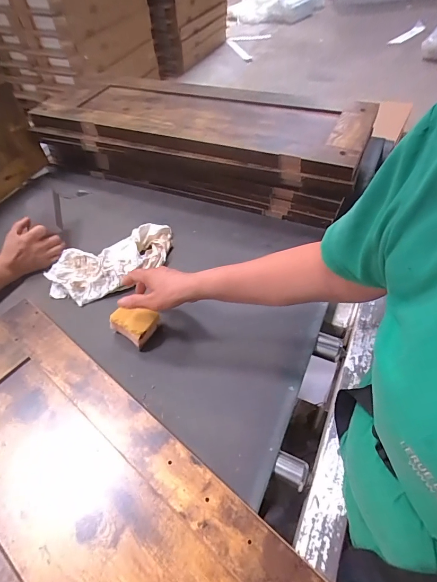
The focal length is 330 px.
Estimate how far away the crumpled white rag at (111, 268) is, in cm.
66.4
